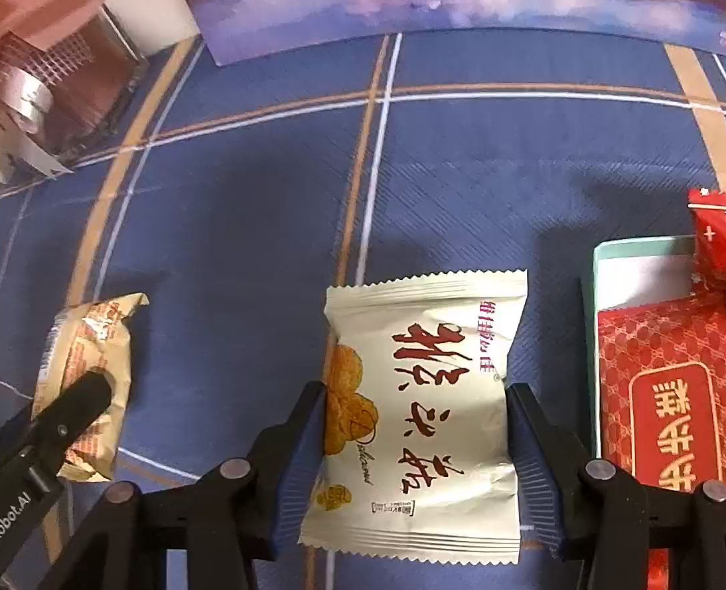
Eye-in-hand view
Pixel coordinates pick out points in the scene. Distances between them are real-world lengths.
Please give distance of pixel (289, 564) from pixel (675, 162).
approx. 0.28 metres
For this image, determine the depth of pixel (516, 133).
approx. 0.19 metres
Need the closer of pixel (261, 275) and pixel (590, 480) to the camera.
pixel (590, 480)
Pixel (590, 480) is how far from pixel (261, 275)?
approx. 0.18 metres
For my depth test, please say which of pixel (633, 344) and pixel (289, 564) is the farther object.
pixel (289, 564)
